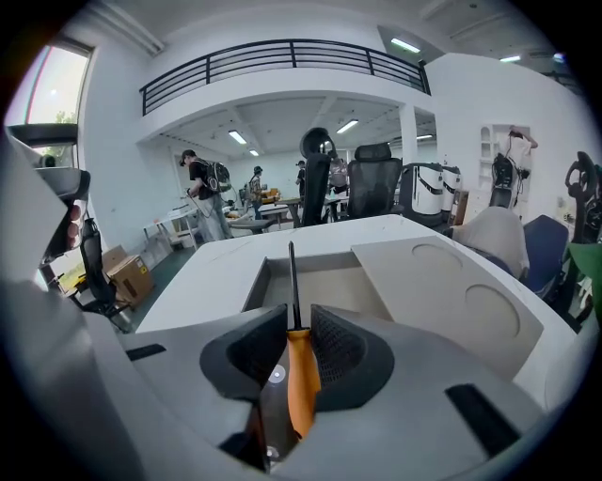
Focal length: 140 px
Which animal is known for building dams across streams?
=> The beaver
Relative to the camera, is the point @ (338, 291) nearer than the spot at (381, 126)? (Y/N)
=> Y
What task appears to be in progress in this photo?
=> A gripper is holding a screwdriver over a tray on a white table, apparently to pick it up or put it down.
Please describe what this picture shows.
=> A wide-angle view from a gripper shows a screwdriver held above a white table with a grey tray, in a bright workspace with office chairs, a railed upper level and people in the background.
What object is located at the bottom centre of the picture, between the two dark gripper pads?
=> A screwdriver with an orange handle
